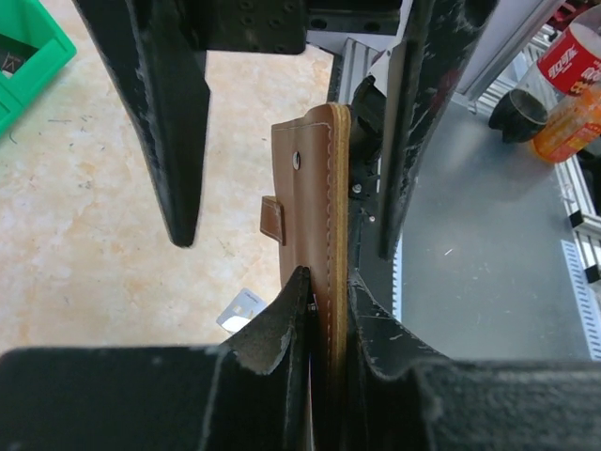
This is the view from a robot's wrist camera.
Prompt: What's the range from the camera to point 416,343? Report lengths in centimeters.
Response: Its depth is about 8.1 centimeters.

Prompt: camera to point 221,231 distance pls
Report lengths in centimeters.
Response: Roughly 50.9 centimeters.

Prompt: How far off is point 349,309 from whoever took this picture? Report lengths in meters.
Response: I'd estimate 0.105 meters.

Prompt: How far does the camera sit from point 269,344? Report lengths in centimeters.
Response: Point 269,344 sits about 8.1 centimeters away.

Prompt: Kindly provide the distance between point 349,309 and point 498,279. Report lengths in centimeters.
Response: ~59.6 centimeters

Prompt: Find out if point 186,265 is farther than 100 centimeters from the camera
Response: no

